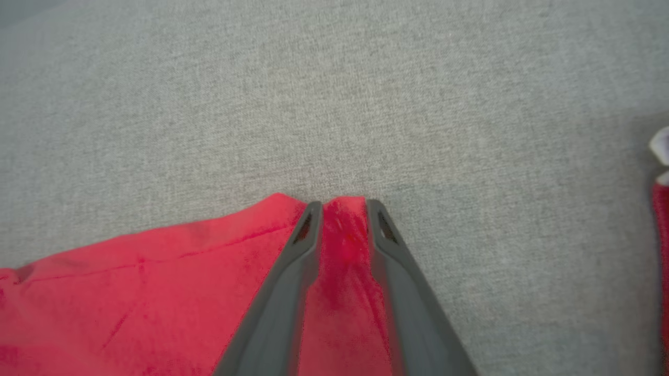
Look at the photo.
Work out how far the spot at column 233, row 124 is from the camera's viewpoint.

5 inches.

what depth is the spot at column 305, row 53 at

6 inches.

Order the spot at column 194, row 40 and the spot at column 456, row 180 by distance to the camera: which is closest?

The spot at column 456, row 180.

